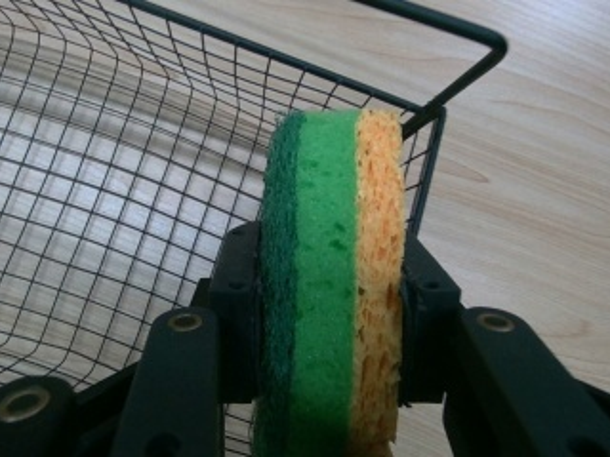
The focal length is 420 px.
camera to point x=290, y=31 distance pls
I'd say 8.9 inches.
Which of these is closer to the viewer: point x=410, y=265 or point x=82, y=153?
Point x=410, y=265.
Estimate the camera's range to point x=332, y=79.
Close to 5.6 inches.
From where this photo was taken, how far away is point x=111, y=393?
Maybe 2.5 inches.
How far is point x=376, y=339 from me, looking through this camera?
I'd estimate 2.9 inches.
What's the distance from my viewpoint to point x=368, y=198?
I'd estimate 3.0 inches.
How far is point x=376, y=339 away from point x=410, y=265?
Around 0.8 inches.
